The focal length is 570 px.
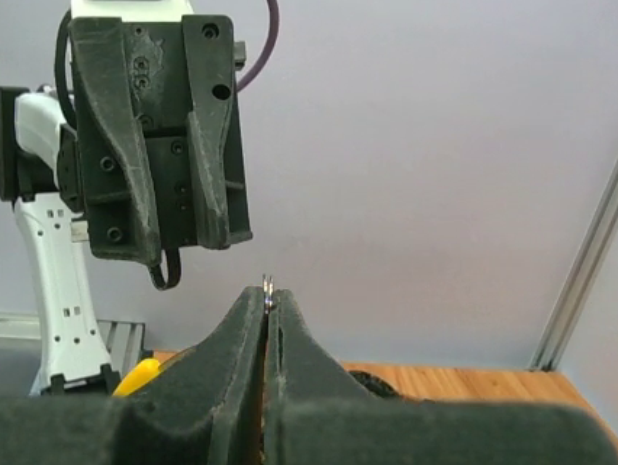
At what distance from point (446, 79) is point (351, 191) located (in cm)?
21.0

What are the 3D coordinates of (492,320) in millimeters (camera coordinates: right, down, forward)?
(325, 155, 1008)

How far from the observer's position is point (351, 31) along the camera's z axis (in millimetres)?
762

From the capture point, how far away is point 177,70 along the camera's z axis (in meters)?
0.250

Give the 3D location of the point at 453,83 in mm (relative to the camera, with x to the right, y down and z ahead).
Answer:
(208, -214, 816)

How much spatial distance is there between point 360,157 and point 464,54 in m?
0.205

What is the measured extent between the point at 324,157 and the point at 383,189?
108 millimetres

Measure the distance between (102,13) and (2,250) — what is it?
2.205 ft

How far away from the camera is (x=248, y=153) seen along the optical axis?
0.810m

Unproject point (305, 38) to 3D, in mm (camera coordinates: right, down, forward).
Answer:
(-5, -260, 756)

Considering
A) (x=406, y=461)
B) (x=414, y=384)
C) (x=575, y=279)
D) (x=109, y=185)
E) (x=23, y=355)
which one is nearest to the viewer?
(x=406, y=461)

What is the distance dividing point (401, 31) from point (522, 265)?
1.484ft

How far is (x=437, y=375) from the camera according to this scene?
3.050ft

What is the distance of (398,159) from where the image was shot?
0.851 metres

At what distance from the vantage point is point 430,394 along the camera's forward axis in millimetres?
878

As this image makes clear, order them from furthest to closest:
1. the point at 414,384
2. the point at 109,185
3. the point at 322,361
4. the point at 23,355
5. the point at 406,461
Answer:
the point at 414,384, the point at 23,355, the point at 109,185, the point at 322,361, the point at 406,461

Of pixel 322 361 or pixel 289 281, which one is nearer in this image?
pixel 322 361

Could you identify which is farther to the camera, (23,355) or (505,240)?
(505,240)

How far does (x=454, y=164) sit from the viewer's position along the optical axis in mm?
871

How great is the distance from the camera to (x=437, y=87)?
0.815m

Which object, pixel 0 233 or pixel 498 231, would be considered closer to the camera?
pixel 0 233

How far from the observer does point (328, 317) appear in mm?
947
